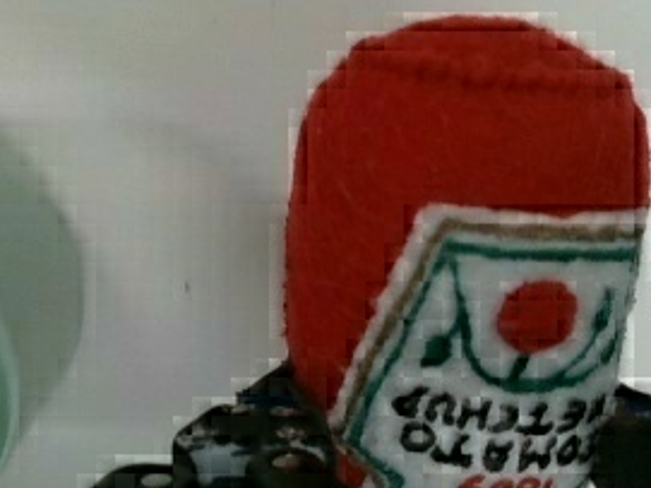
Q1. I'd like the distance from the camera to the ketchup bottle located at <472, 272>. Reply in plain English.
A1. The image puts the ketchup bottle located at <472, 272> at a depth of 12.4 centimeters.

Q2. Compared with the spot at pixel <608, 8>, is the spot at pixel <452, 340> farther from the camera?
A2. no

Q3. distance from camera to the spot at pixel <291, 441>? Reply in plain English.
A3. The distance between the camera and the spot at pixel <291, 441> comes out to 12.1 centimeters.

